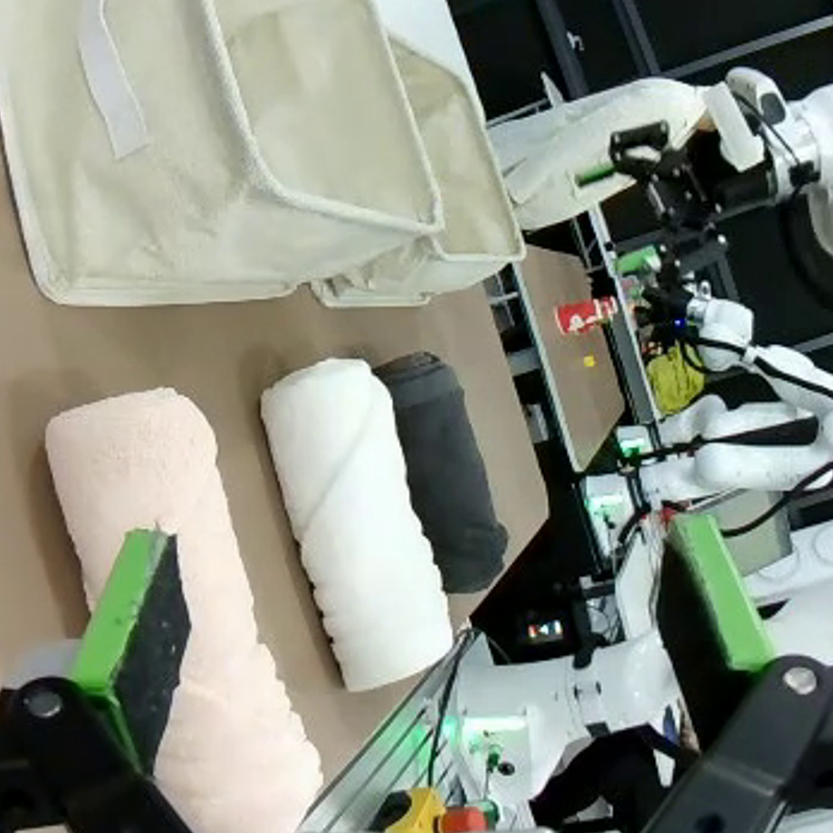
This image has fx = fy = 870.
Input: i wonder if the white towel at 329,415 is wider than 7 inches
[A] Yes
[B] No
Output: B
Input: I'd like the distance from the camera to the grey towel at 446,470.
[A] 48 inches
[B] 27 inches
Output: B
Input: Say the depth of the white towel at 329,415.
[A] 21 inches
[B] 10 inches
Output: A
